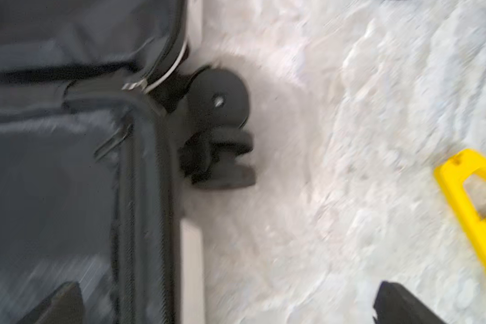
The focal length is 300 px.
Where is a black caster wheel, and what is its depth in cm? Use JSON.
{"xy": [219, 100], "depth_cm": 28.6}
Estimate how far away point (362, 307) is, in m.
0.248
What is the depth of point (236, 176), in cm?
27.3
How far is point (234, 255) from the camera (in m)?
0.272
